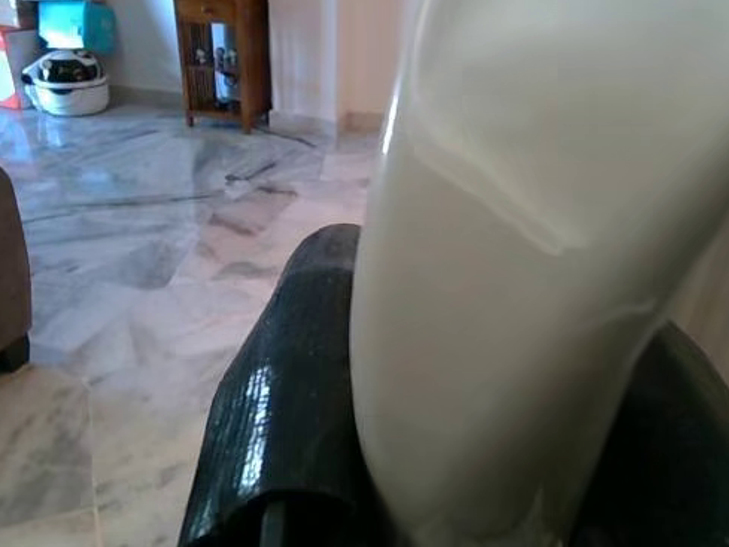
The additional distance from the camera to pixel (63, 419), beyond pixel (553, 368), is 105 cm.
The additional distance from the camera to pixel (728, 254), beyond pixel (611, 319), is 59 cm.
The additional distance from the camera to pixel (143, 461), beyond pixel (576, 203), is 97 cm.
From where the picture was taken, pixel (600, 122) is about 6 cm away.
